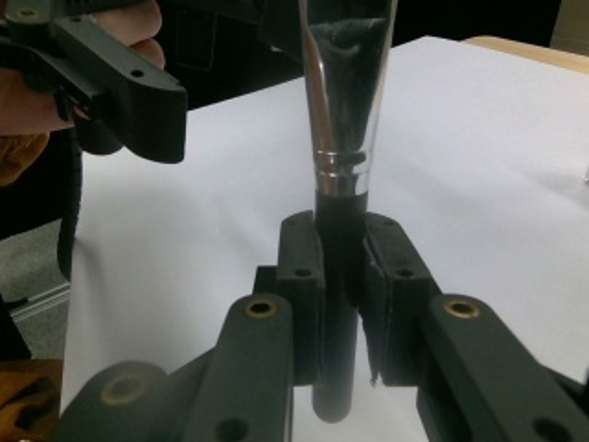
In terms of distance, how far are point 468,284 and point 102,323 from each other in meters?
0.219

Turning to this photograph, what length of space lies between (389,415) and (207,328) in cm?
11.0

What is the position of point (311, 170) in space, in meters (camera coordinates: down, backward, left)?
(-0.043, -0.344, -0.015)

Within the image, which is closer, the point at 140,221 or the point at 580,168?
the point at 580,168

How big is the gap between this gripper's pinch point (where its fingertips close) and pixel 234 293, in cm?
14.9

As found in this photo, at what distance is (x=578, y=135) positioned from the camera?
310mm

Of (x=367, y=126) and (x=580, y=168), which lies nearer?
(x=367, y=126)

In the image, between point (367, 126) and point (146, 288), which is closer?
point (367, 126)

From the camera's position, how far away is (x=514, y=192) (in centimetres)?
27.2

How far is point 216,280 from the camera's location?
10.21 inches

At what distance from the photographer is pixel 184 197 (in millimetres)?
347

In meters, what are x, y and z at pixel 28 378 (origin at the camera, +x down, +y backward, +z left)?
(0.111, -0.282, 0.186)

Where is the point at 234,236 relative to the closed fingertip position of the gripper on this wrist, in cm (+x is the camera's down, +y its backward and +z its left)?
(0.5, -17.9, 5.4)

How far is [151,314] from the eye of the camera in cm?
24.7

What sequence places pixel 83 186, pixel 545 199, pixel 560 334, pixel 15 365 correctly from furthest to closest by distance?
pixel 83 186 → pixel 15 365 → pixel 545 199 → pixel 560 334

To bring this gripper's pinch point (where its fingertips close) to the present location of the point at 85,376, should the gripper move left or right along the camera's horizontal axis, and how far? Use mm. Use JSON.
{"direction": "left", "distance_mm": 125}

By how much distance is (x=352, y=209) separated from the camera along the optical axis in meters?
0.077

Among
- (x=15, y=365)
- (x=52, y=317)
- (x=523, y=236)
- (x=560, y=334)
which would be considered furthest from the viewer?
(x=52, y=317)

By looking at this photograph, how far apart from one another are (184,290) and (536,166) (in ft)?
0.867

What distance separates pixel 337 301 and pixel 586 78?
432mm

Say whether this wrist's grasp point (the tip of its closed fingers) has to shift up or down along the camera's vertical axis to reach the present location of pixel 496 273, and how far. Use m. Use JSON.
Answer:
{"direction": "down", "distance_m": 0.023}

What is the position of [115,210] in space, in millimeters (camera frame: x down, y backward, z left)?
(-9, -352, 157)

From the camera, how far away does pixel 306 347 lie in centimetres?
7.2

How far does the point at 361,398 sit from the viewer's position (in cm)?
18.1

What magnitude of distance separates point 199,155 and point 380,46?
1.177 ft

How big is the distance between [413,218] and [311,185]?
90mm

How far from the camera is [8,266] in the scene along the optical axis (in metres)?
1.492
